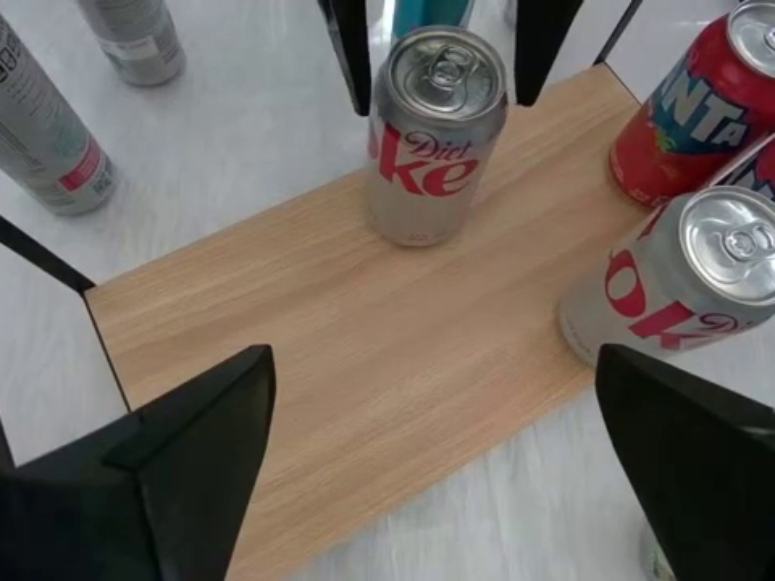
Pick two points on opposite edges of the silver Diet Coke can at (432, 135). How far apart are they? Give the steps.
Real size ~ 6.0 cm
Opposite edges: (371, 132), (495, 139)
Size in the image = sqrt((495 - 371)**2 + (139 - 132)**2) = 124 px
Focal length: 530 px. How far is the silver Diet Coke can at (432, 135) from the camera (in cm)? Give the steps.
Distance = focal length * real size / size in the image = 530 * 6.0 / 124 = 25.6 cm
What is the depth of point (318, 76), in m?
0.43
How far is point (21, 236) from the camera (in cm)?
24.3
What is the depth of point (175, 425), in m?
0.07
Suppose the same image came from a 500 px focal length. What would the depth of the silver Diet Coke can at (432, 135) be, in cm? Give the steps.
Distance = focal length * real size / size in the image = 500 * 6.0 / 124 = 24.2 cm
